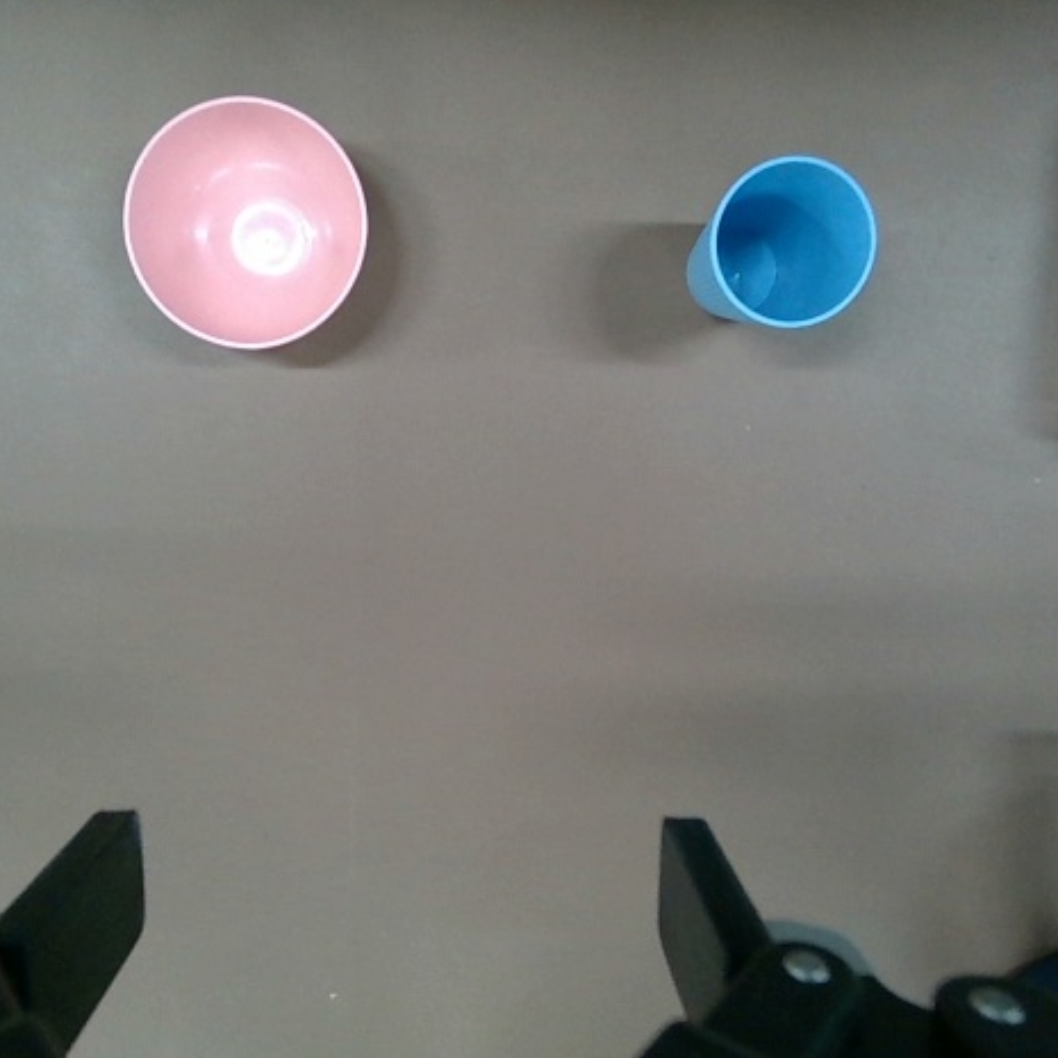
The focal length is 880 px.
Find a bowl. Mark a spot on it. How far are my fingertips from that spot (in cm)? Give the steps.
Where the fingertips would meet: pixel (409, 836), depth ~ 16.4 cm
Bowl: pixel (246, 199), depth ~ 52.6 cm
Forward = object depth - fingertip depth = 52.6 - 16.4 = 36.2 cm
Right of the fingertips ~ -12.1 cm
Down from the fingertips ~ -24.9 cm
Distance = sqrt(forward**2 + right**2 + down**2) = sqrt(36.2**2 + (-12.1)**2 + (-24.9)**2) = 45.6 cm
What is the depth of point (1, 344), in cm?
55.0
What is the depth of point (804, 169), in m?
0.441
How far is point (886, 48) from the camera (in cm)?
52.3
